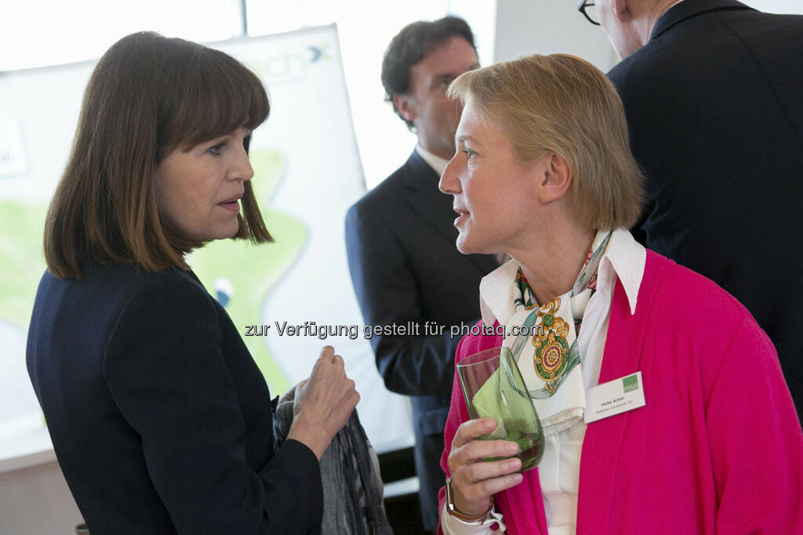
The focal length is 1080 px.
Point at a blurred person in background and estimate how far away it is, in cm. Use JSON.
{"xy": [417, 242], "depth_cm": 182.1}
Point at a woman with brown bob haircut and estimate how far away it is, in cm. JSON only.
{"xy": [160, 322], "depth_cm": 109.4}
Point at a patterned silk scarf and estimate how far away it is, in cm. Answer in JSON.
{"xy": [554, 344], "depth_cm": 123.2}
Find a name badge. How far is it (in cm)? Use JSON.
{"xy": [614, 398], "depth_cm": 116.0}
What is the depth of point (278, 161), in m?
2.389
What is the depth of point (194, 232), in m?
1.226
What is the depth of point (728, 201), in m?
1.339
